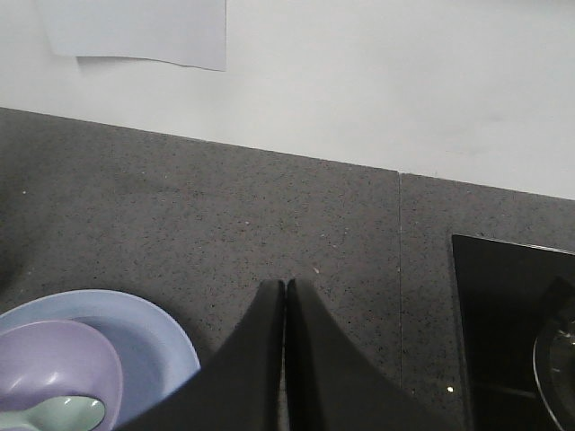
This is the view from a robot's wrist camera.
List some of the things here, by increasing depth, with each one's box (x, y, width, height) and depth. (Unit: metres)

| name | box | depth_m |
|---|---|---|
| purple bowl | [0, 321, 123, 110] | 0.369 |
| light blue plate | [0, 290, 200, 137] | 0.382 |
| black gas stove | [453, 235, 122, 196] | 0.454 |
| white paper sheet | [37, 0, 189, 70] | 0.513 |

